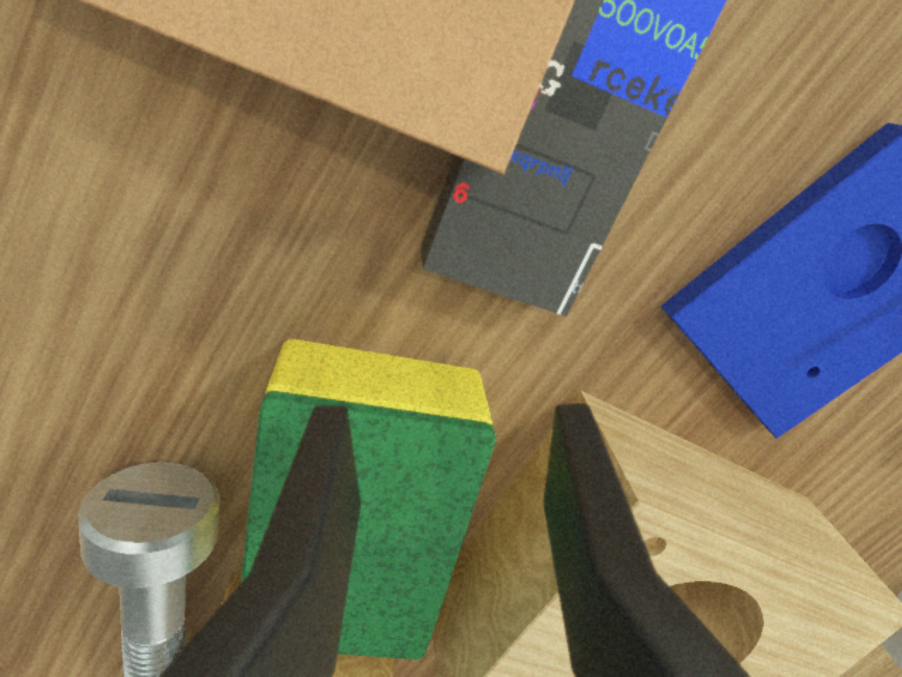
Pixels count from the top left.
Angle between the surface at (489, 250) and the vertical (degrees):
90
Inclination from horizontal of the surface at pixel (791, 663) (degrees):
0
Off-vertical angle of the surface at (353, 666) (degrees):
0
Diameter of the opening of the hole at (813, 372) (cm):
0.4
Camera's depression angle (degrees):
62
